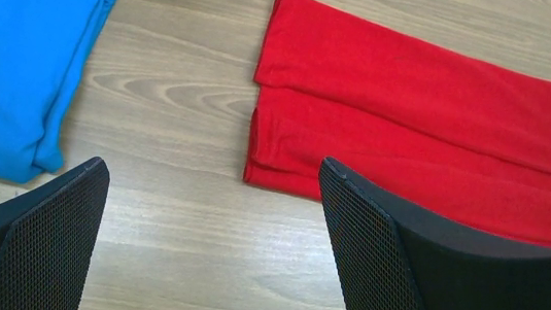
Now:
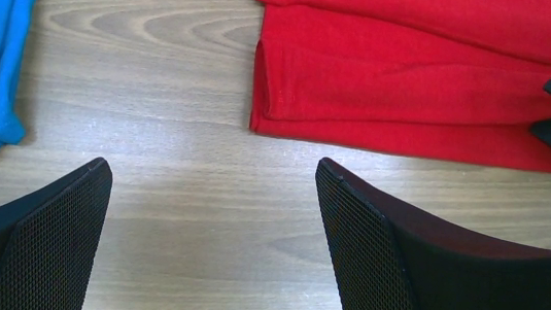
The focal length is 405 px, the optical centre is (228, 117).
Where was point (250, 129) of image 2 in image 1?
[243, 180]
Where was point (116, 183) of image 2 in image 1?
[130, 214]
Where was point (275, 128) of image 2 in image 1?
[264, 180]
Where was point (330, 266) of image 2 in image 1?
[304, 303]
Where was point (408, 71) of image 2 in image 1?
[369, 146]
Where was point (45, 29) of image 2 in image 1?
[88, 86]
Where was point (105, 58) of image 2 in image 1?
[132, 113]
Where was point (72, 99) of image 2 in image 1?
[102, 142]
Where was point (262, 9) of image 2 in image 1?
[258, 89]
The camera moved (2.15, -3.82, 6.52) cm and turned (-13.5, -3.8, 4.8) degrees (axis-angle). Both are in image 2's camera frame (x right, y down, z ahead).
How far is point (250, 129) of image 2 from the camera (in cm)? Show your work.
Match in image 1: (243, 180)
Lens distortion: small
Corrected for the turn = (243, 180) rotated by (13.5, 3.8, -4.8) degrees = (271, 82)
Disparity in y = 82 - 129 = -47 px
Pixels from centre = 82 - 117 = -35 px
Depth = (focal length * move down - pixels from centre * move ahead) / disparity = (405 * (-3.82) - (-35) * 6.52) / (-47) = (-1547.1 - (-228.2)) / (-47) = -1318.9 / (-47) = 28.1 cm
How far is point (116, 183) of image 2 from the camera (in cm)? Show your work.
Match in image 1: (130, 214)
Lens distortion: small
Corrected for the turn = (130, 214) rotated by (13.5, 3.8, -4.8) degrees = (165, 123)
Disparity in y = 123 - 183 = -60 px
Pixels from centre = 123 - 117 = 6 px
Depth = (focal length * move down - pixels from centre * move ahead) / disparity = (405 * (-3.82) - 6 * 6.52) / (-60) = (-1547.1 - 39.12) / (-60) = -1586.22 / (-60) = 26.4 cm
